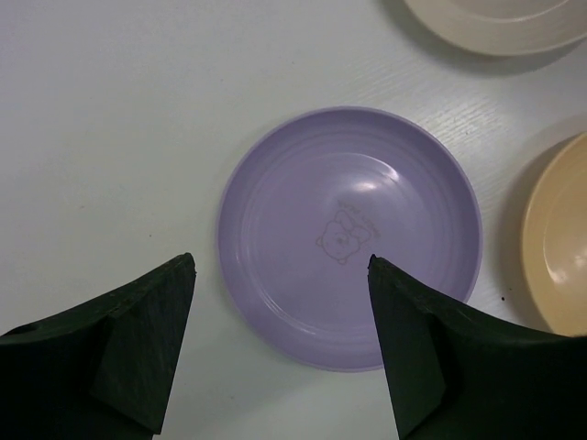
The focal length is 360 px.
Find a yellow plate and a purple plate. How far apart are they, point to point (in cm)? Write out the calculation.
Yellow plate: at (555, 220), depth ~ 27.4 cm
Purple plate: at (343, 185), depth ~ 28.6 cm
Gap in the image plane ~ 16.5 cm
Depth gap = 28.6 - 27.4 = 1.2 cm
Straight-line distance = sqrt(gap in the image plane**2 + depth gap**2) = sqrt(16.5**2 + 1.2**2) = 16.5 cm
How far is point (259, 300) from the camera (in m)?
0.286
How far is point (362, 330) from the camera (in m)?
0.285
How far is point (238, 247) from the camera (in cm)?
28.4
